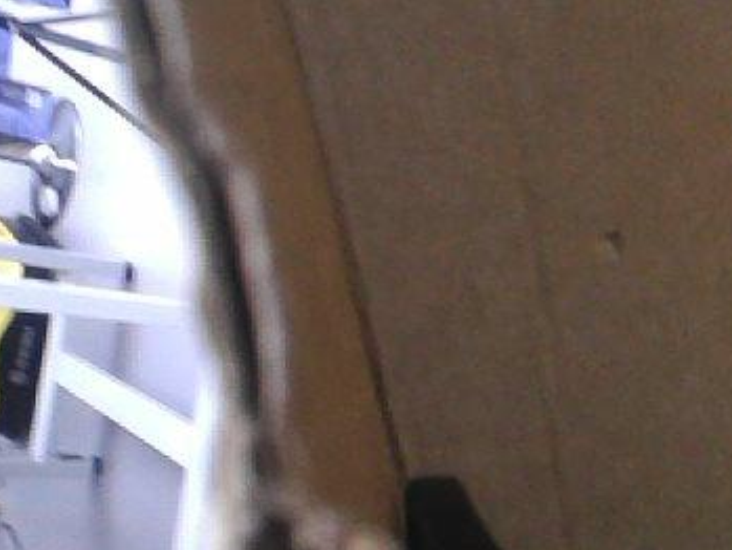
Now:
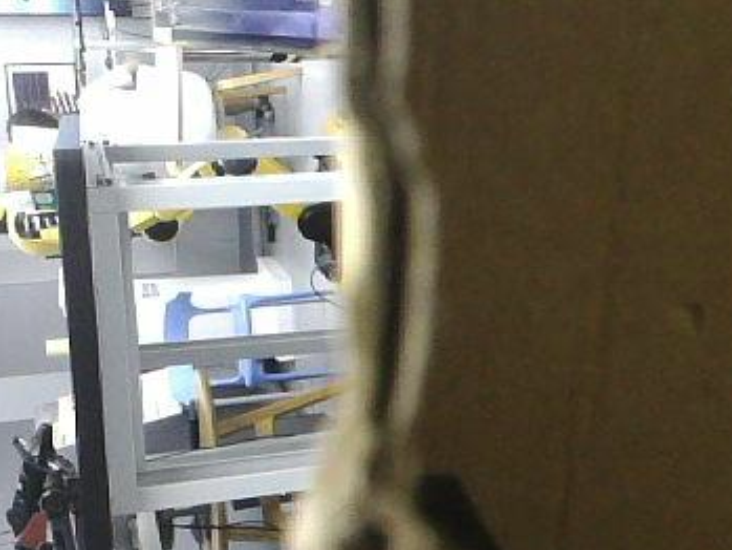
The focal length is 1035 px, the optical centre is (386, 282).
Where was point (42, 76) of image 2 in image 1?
out of view
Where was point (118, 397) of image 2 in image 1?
out of view
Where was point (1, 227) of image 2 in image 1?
out of view
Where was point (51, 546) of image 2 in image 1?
out of view
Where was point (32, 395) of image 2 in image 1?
out of view
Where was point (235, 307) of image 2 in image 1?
out of view
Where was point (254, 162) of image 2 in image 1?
out of view
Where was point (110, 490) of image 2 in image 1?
out of view
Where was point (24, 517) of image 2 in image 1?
out of view
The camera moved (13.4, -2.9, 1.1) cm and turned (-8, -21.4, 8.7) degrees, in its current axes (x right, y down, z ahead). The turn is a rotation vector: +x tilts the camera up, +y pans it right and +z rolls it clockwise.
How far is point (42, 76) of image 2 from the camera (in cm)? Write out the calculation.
In image 1: out of view, so can't triangulate
Depth by eye ≈ 444.1 cm
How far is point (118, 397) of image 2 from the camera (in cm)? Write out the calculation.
In image 1: out of view, so can't triangulate
Depth by eye ≈ 170.2 cm
